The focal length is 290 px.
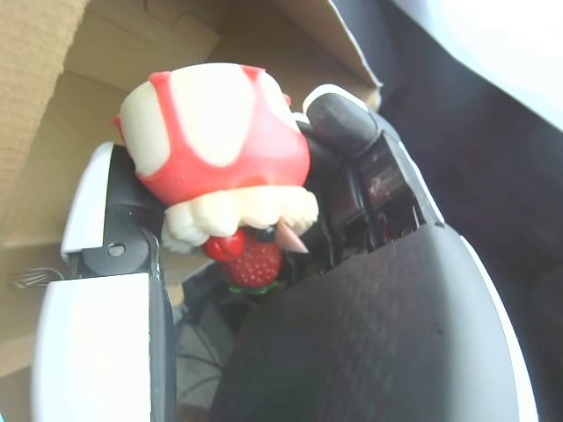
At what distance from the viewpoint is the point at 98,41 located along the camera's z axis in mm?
219

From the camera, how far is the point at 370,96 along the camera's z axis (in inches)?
8.61

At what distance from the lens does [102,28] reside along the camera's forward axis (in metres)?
0.214

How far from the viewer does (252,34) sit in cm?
26.4

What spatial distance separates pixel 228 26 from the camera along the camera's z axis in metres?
0.277

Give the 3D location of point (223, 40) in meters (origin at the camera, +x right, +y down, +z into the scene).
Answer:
(-0.076, -0.180, 0.281)

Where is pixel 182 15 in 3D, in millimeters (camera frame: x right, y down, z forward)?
(-102, -180, 246)

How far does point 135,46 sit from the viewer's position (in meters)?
0.239

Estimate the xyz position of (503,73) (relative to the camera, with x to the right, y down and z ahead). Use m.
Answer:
(0.226, -0.169, 0.319)

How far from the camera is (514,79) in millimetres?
315

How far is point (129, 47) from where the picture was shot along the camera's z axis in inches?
9.32

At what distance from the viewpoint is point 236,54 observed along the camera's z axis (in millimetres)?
275
